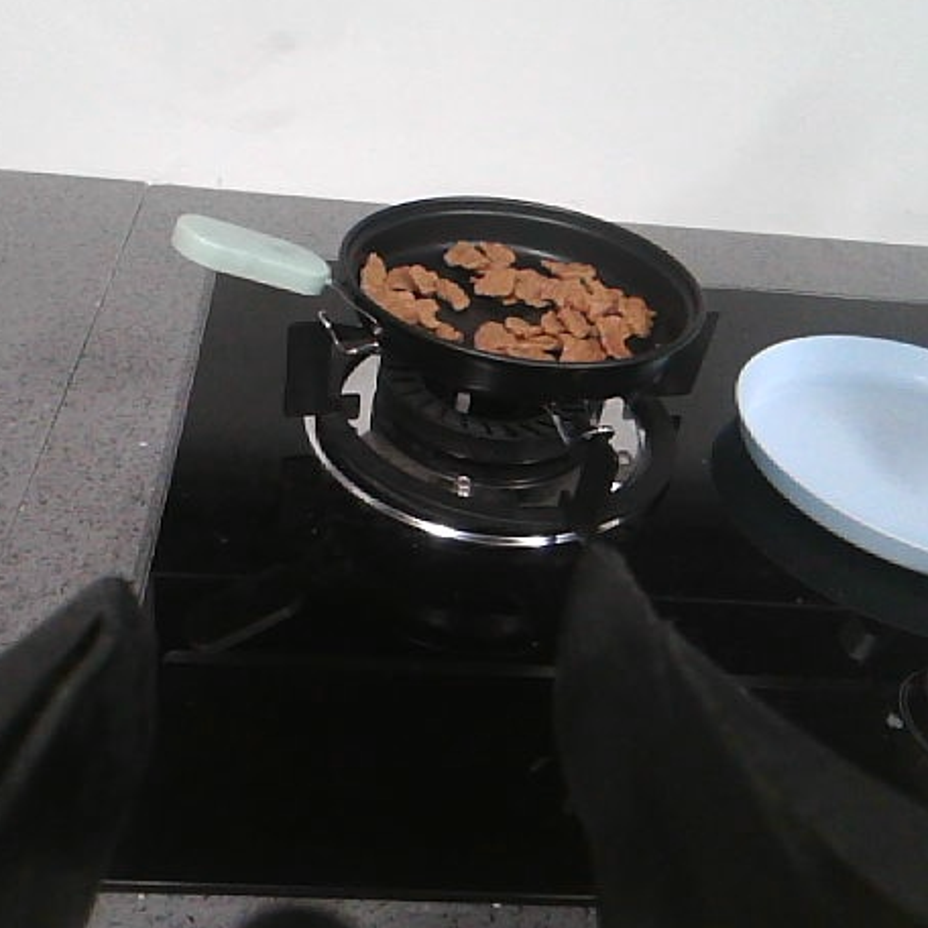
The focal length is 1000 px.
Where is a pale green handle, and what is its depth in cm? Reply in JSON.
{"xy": [228, 249], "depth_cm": 37.5}
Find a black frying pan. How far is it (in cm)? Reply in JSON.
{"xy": [410, 230], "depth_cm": 49.6}
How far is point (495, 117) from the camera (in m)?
0.68
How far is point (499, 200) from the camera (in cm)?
51.3
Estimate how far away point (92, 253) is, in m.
0.61
